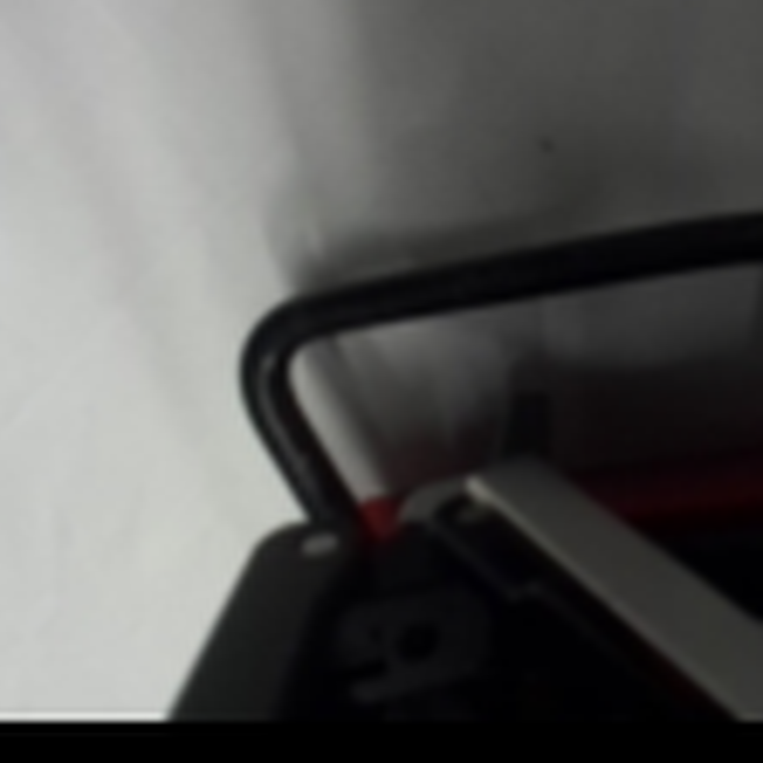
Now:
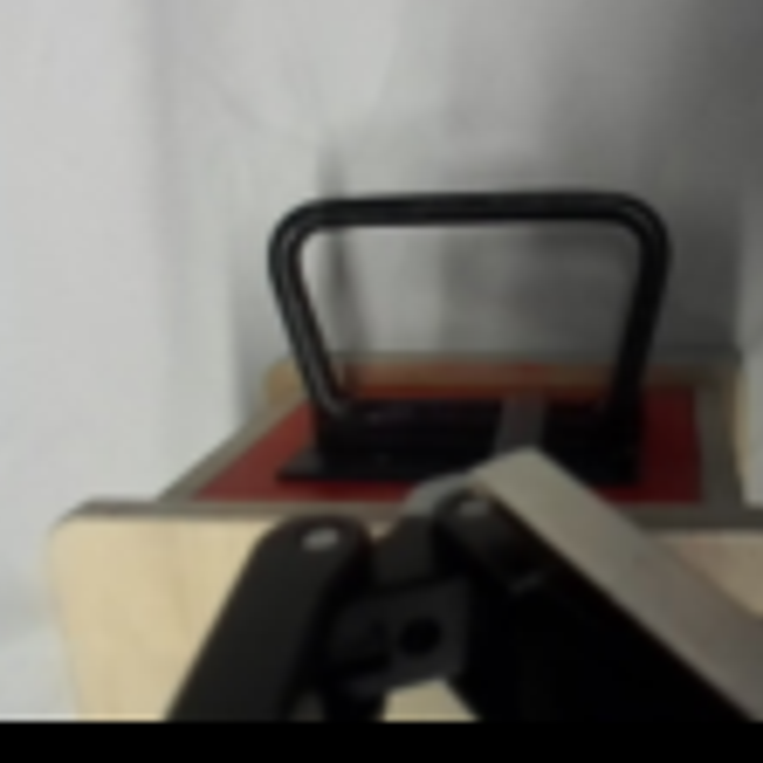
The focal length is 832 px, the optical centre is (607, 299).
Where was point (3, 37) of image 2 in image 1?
[5, 538]
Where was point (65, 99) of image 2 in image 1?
[104, 584]
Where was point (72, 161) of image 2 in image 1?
[134, 636]
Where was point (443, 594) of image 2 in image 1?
on the gripper
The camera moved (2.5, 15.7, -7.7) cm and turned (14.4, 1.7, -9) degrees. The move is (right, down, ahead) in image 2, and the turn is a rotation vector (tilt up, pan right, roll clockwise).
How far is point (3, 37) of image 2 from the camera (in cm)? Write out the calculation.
Same point in image 1: (5, 538)
Lens distortion: small
With the camera's turn undone = (5, 538) rotated by (-14.4, -1.7, 9) degrees = (-148, 678)
Shift in y = 678 - 37 = 641 px
Pixels from centre = 678 - 299 = 379 px
Depth = (focal length · move down - pixels from centre · move ahead) / shift = (832 · 15.7 - 379 · (-7.7)) / 641 = (13062.4 - (-2918.3)) / 641 = 15980.7 / 641 = 24.9 cm
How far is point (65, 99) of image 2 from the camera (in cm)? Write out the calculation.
Same point in image 1: (104, 584)
Lens distortion: small
With the camera's turn undone = (104, 584) rotated by (-14.4, -1.7, 9) degrees = (-55, 752)
Shift in y = 752 - 99 = 653 px
Pixels from centre = 752 - 299 = 453 px
Depth = (focal length · move down - pixels from centre · move ahead) / shift = (832 · 15.7 - 453 · (-7.7)) / 653 = (13062.4 - (-3488.1)) / 653 = 16550.5 / 653 = 25.3 cm
